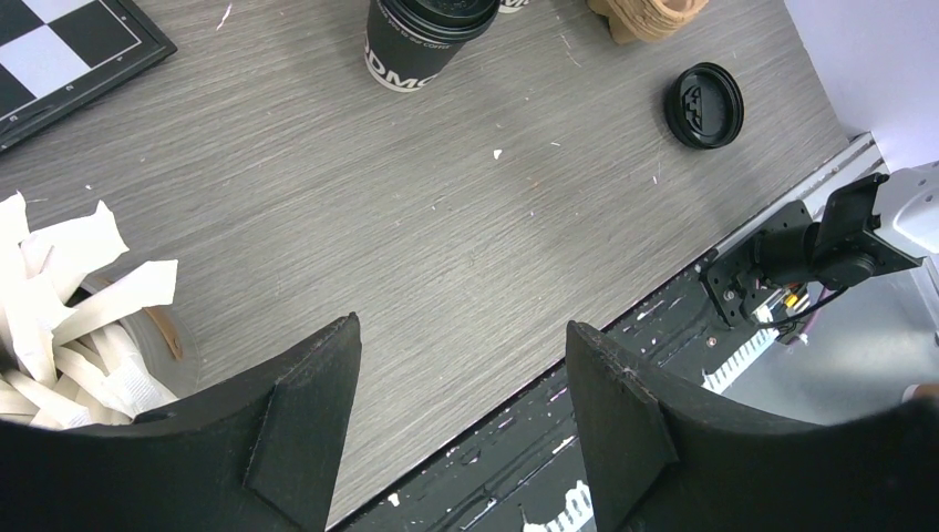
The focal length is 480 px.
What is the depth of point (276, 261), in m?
0.35
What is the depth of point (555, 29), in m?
0.48
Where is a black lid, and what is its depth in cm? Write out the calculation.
Pixel: (702, 99)
Opposite edges: (704, 63), (704, 149)
Apparent size = 149 - 63 = 86 px
Actual size ~ 9.5 cm
Depth = focal length * actual size / apparent size = 480 * 9.5 / 86 = 53.0 cm
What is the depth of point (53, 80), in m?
0.30
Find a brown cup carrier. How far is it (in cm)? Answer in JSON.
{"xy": [643, 24], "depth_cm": 45.1}
